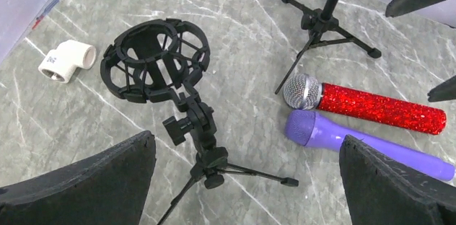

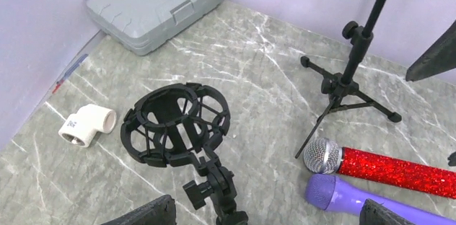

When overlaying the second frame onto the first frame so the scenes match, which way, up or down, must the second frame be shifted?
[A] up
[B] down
[A]
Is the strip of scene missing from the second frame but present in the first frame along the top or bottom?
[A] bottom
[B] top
[A]
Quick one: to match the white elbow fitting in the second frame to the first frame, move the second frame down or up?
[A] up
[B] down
[A]
